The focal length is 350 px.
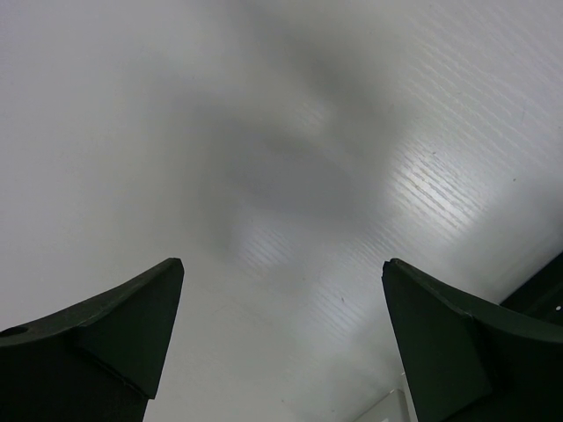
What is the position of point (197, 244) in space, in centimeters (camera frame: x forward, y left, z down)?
(24.6, 6.4, 2.1)

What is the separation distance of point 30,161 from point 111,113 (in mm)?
78

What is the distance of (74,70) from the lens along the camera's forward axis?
8.75 inches

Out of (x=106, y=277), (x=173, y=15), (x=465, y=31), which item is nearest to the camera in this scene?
(x=465, y=31)

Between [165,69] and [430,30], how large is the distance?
0.510 feet

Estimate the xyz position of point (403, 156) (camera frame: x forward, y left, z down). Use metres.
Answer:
(0.207, -0.069, -0.036)

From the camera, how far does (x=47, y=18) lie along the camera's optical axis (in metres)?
0.215

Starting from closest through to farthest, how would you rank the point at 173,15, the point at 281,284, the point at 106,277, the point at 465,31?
the point at 465,31 < the point at 173,15 < the point at 281,284 < the point at 106,277

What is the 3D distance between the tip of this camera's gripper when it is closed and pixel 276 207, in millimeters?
84

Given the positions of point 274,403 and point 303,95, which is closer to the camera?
point 303,95

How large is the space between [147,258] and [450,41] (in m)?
0.241

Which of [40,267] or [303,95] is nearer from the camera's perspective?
[303,95]

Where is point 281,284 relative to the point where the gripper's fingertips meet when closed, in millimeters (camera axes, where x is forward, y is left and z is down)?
(97, 2, 27)

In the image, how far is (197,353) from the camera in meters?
0.277

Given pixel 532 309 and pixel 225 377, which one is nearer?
pixel 532 309

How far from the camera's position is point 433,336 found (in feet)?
0.328

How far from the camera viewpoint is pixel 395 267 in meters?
0.134

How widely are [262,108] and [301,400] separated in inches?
8.84

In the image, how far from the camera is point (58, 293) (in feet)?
0.921

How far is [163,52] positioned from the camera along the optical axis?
0.210 meters

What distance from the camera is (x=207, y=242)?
0.245 metres

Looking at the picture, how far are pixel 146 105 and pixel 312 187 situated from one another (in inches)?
4.70

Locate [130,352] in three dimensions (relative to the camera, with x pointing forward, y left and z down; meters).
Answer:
(0.100, 0.046, 0.040)

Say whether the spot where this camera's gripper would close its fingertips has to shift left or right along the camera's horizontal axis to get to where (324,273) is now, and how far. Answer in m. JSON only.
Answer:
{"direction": "right", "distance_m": 0.028}

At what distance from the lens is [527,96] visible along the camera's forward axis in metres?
0.187

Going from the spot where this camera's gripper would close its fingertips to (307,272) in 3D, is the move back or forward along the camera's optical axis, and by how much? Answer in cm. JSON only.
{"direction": "forward", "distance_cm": 9.1}

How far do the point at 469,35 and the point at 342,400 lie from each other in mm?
262
